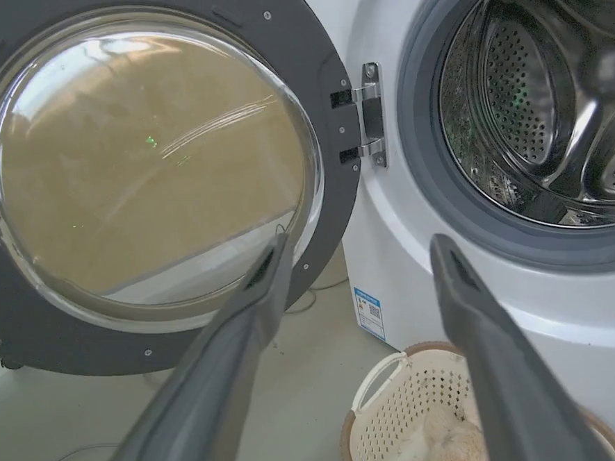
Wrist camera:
(1) please estimate depth for the door at (119, 339)
(Unit: inches) Digits only.
Solution: 16.3
(2) Depth check: which is nearer the camera, the spot at (602, 96) or the spot at (495, 57)?
Solution: spot at (602, 96)
(3) For this image, determine the depth of the spot at (233, 76). (Unit: inches) Digits only.
Solution: 14.4
(4) If I'm looking through this camera, how far away is the spot at (55, 185), in inches? Digits only.
Solution: 13.8
(5) how far between the spot at (55, 185) and the door at (119, 339)
(Unit: inches) Digits only.
Solution: 7.1
(6) From the camera, how far is the spot at (72, 169), in inches? Digits only.
Solution: 13.8
(7) How far off is the spot at (323, 300) from whoever took this picture, in inches? Digits only.
Solution: 35.3
(8) How far is the spot at (602, 96) away from the spot at (381, 296), in inches? Digits only.
Solution: 20.8
